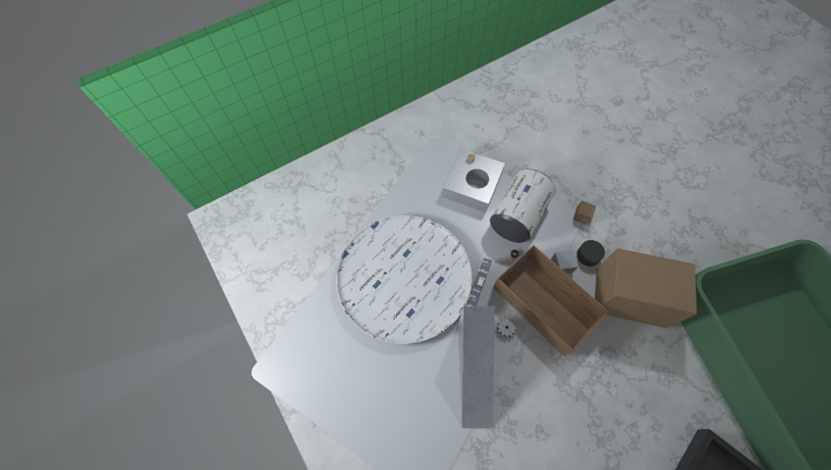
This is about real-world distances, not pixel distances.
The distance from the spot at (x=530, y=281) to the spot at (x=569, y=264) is 7 cm.
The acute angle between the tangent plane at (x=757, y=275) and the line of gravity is 90°.
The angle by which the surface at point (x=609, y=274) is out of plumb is 0°.
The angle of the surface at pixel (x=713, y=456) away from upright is 90°.
